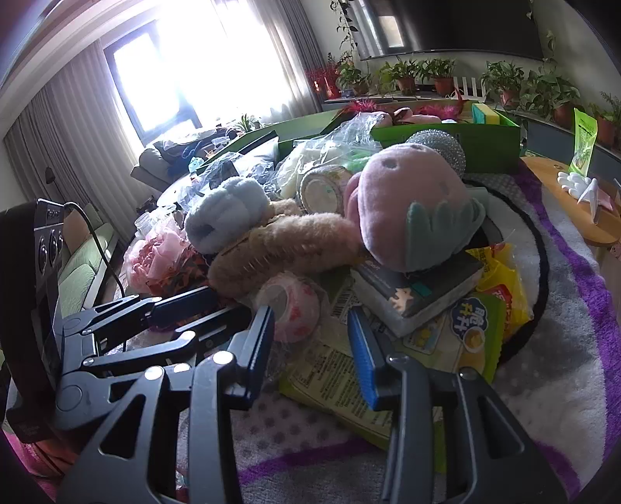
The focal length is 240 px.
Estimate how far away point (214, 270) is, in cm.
16.8
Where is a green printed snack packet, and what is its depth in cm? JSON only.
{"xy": [334, 380], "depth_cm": 11.4}
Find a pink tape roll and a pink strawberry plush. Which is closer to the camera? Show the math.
Pink tape roll: at (291, 310), depth ≈ 13.4 cm
Pink strawberry plush: at (408, 209), depth ≈ 8.4 cm
Compare the depths: 8.4 < 13.4
Closer: pink strawberry plush
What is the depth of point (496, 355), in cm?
9.0
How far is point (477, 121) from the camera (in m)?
0.270
